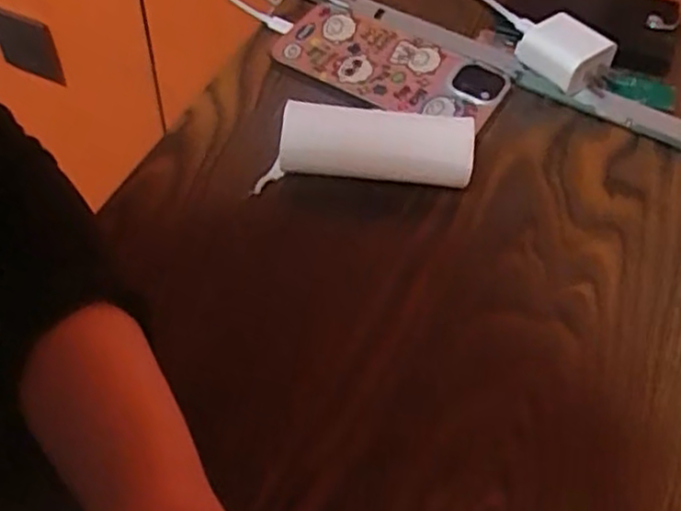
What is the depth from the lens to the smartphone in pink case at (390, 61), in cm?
45.3
